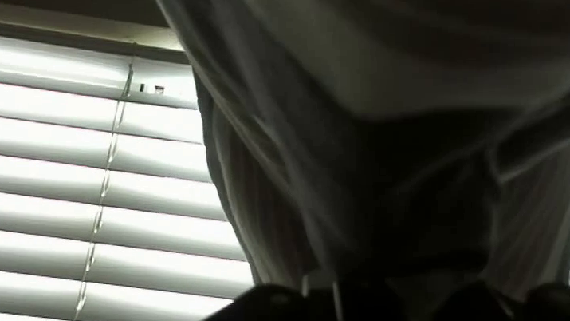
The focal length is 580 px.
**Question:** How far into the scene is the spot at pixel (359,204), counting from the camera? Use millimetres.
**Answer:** 123

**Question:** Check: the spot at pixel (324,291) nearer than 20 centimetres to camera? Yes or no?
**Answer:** yes

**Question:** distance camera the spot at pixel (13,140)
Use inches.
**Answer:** 27.1

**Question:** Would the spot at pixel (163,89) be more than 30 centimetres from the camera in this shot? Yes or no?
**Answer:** yes

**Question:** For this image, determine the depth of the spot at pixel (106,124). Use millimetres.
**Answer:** 711

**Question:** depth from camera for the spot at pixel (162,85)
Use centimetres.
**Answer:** 73.2

